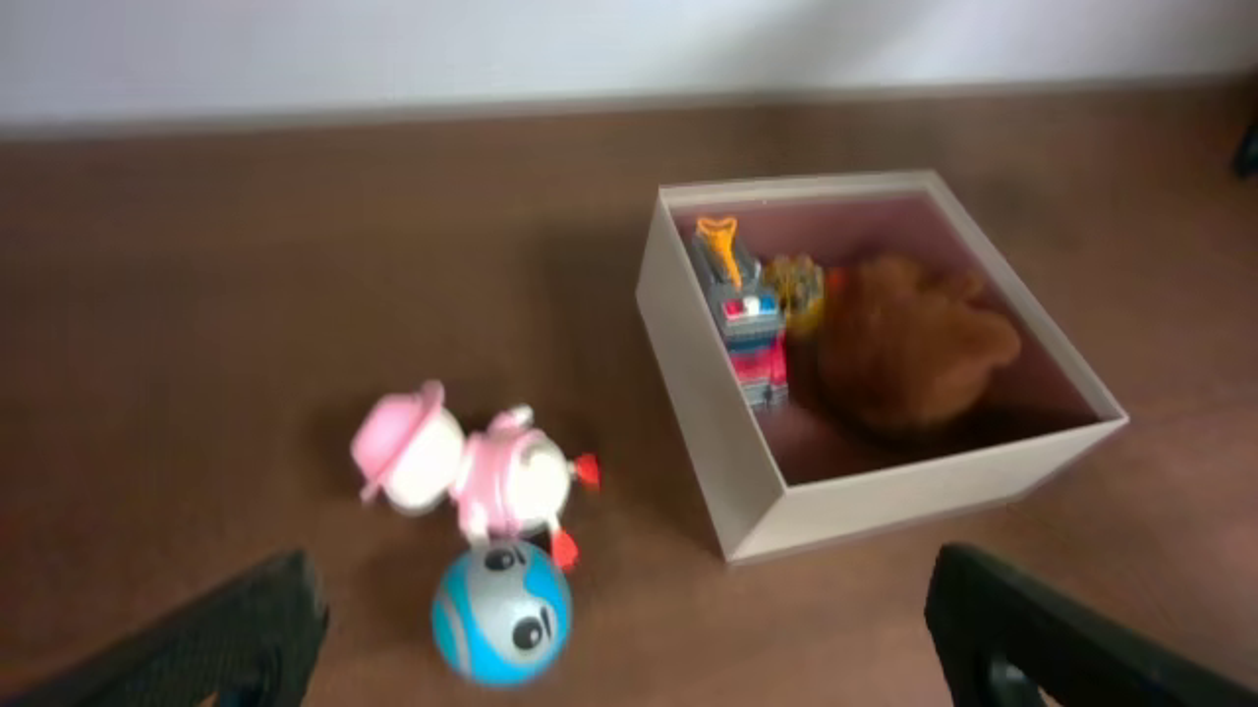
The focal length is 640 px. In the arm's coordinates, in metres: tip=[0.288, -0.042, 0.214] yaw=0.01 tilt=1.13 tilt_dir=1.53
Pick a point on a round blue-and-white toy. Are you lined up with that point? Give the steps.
Round blue-and-white toy: pixel (504, 599)
Where the gripper would land if lowered vertically: below the picture
Gap right in the picture ≈ -0.031 m
Gap up in the picture ≈ 0.047 m
Picture right, in the arm's axes = (cos(yaw), sin(yaw)) = (cos(0.01), sin(0.01)) = (1.000, 0.010)
Picture up, in the arm's axes = (-sin(yaw), cos(yaw)) = (-0.010, 1.000)
Move = gap right · picture right + gap up · picture up = -0.031 · (1.000, 0.010) + 0.047 · (-0.010, 1.000) = (-0.031, 0.047) m
Goal = tip + move = (0.288, -0.042) + (-0.031, 0.047) = (0.257, 0.005) m
Length of the move = √((-0.031)² + 0.047²) = 0.056 m
Lined up (within 0.02 m)? 0.056 ≥ 0.02, so no
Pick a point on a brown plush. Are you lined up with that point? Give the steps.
Brown plush: pixel (914, 346)
Where the gripper would land if lowered vertically: below the picture
Gap right in the picture ≈ 0.174 m
Gap up in the picture ≈ 0.189 m
Picture right, in the arm's axes = (cos(yaw), sin(yaw)) = (cos(0.01), sin(0.01)) = (1.000, 0.010)
Picture up, in the arm's axes = (-sin(yaw), cos(yaw)) = (-0.010, 1.000)
Move = gap right · picture right + gap up · picture up = 0.174 · (1.000, 0.010) + 0.189 · (-0.010, 1.000) = (0.172, 0.191) m
Goal = tip + move = (0.288, -0.042) + (0.172, 0.191) = (0.460, 0.149) m
Length of the move = √(0.172² + 0.191²) = 0.257 m
Lined up (within 0.02 m)? 0.257 ≥ 0.02, so no
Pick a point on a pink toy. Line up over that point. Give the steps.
Pink toy: pixel (500, 470)
Where the gripper would land if lowered vertically: below the picture
Gap right in the picture ≈ -0.041 m
Gap up in the picture ≈ 0.111 m
Picture right, in the arm's axes = (cos(yaw), sin(yaw)) = (cos(0.01), sin(0.01)) = (1.000, 0.010)
Picture up, in the arm's axes = (-sin(yaw), cos(yaw)) = (-0.010, 1.000)
Move = gap right · picture right + gap up · picture up = -0.041 · (1.000, 0.010) + 0.111 · (-0.010, 1.000) = (-0.042, 0.111) m
Goal = tip + move = (0.288, -0.042) + (-0.042, 0.111) = (0.246, 0.069) m
Length of the move = √((-0.042)² + 0.111²) = 0.119 m
Lined up before the move (within 0.02 m)? 0.119 ≥ 0.02, so no
